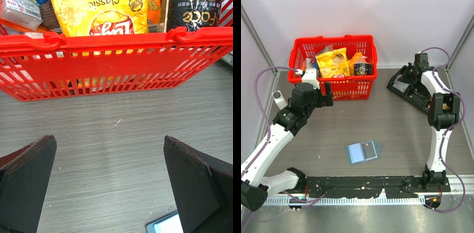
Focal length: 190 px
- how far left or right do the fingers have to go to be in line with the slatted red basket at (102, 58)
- left by 10 mm
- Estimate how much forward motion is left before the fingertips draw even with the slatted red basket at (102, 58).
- 159 mm
